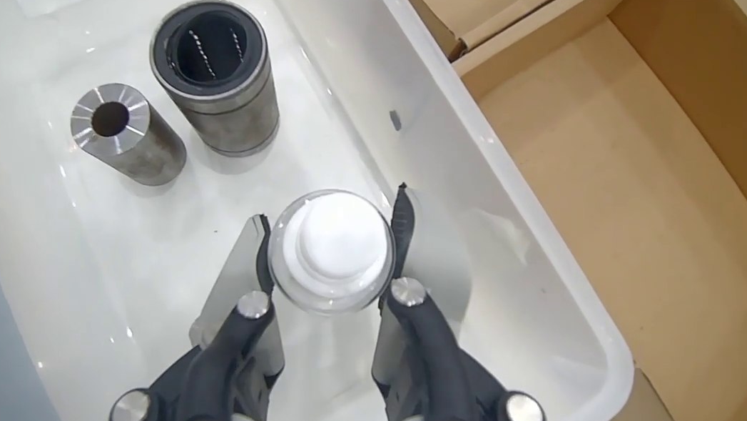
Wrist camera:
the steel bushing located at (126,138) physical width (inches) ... 1.4
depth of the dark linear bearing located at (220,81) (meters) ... 0.147
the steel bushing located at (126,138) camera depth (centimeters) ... 16.0
